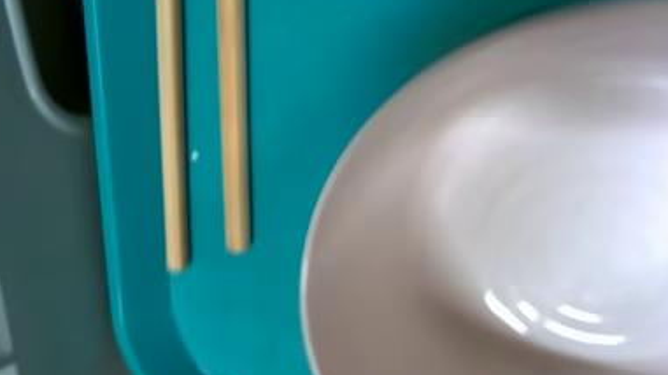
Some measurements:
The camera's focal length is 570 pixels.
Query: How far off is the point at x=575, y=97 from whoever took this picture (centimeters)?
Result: 13.0cm
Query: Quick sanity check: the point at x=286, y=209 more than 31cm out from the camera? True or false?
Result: false
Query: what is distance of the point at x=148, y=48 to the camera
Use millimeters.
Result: 168mm
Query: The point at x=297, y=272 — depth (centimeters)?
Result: 17.6cm
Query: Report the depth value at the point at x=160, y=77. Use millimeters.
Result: 168mm
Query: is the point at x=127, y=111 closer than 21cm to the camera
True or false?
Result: true
